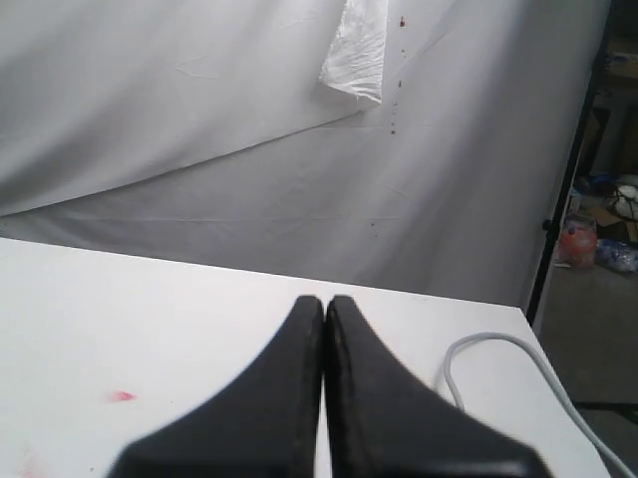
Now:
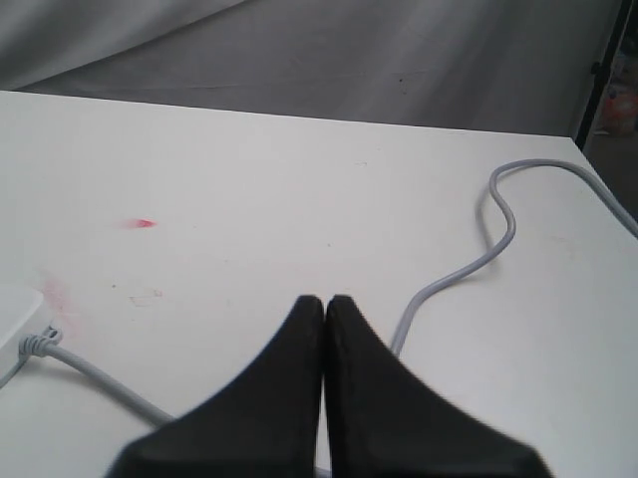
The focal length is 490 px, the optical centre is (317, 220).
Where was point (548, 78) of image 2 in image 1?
[506, 230]
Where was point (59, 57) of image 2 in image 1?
[57, 188]
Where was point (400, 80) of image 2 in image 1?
[372, 224]
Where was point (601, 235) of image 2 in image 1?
[542, 421]
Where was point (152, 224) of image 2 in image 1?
[131, 397]
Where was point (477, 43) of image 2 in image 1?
[441, 197]
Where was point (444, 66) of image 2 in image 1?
[412, 215]
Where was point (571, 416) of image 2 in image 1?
out of view
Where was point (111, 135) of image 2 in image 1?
[101, 292]
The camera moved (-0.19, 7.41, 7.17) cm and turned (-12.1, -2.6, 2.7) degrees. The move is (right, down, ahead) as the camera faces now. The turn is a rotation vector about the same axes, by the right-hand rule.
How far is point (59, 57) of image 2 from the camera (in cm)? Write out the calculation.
In image 1: (57, 188)
Lens distortion: small
Corrected for the turn = (57, 188) rotated by (12.1, 2.6, -2.7) degrees = (73, 95)
Parallax in y = 95 - 57 = 38 px
Pixels from centre = 95 - 220 = -125 px
Depth = (focal length * move down - pixels from centre * move ahead) / parallax = (490 * 7.41 - (-125) * 7.17) / 38 = (3630.9 - (-896.25)) / 38 = 4527.15 / 38 = 119.1 cm
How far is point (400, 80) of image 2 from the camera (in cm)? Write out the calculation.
In image 1: (372, 224)
Lens distortion: small
Corrected for the turn = (372, 224) rotated by (12.1, 2.6, -2.7) degrees = (394, 116)
Parallax in y = 116 - 80 = 36 px
Pixels from centre = 116 - 220 = -104 px
Depth = (focal length * move down - pixels from centre * move ahead) / parallax = (490 * 7.41 - (-104) * 7.17) / 36 = (3630.9 - (-745.68)) / 36 = 4376.58 / 36 = 121.6 cm
